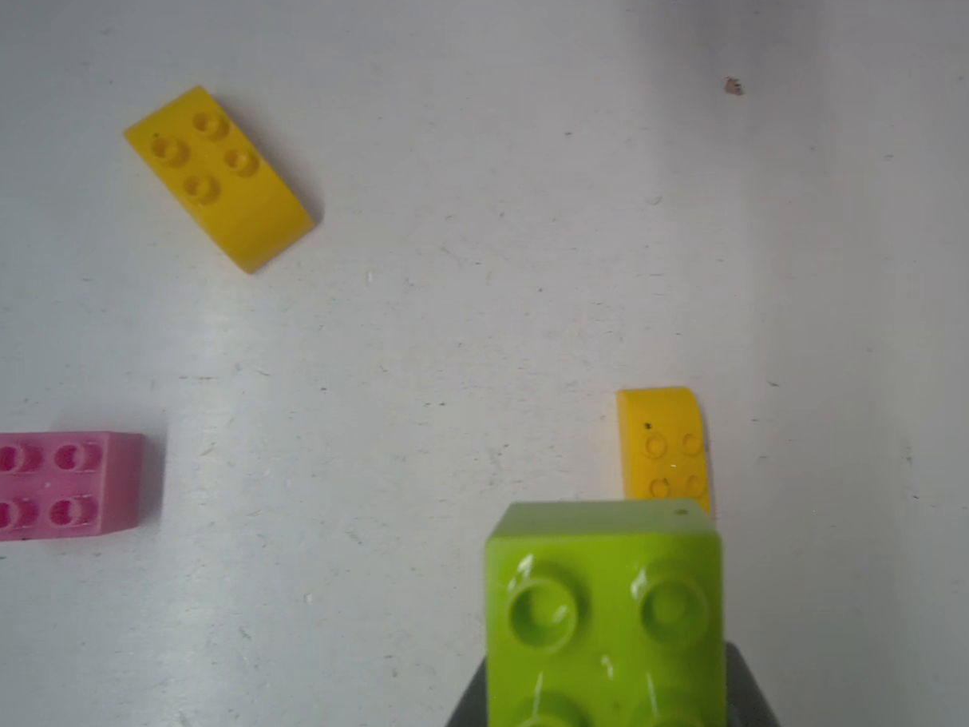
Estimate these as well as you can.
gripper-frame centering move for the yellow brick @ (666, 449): right by 0.038 metres and down by 0.043 metres
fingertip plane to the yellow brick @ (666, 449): 0.123 metres
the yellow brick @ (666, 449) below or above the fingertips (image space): above
